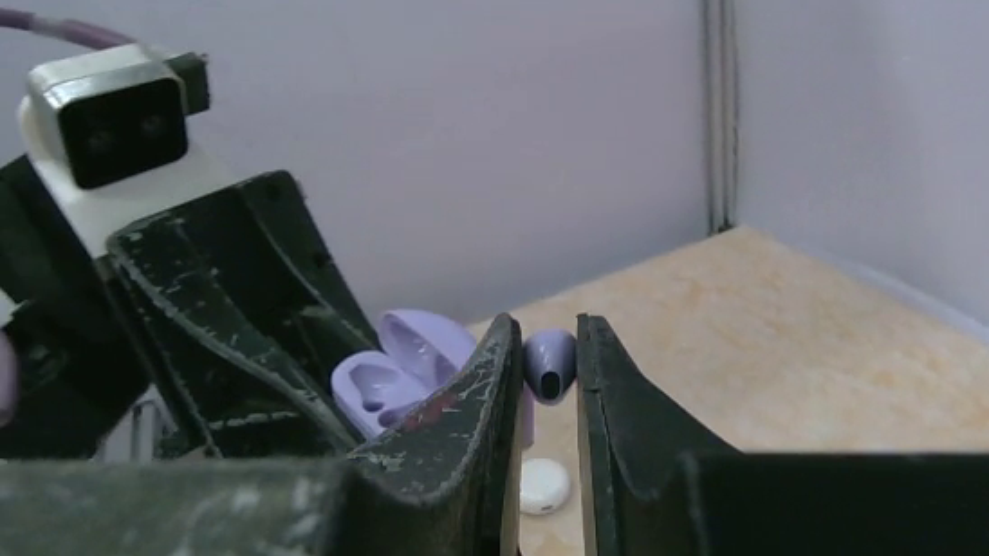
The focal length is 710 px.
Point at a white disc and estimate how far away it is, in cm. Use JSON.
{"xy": [544, 475], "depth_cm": 55.8}
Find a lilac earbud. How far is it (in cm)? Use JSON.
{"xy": [551, 349], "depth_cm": 14.3}
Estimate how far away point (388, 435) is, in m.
0.085
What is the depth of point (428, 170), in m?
0.791
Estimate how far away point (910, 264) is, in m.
0.755
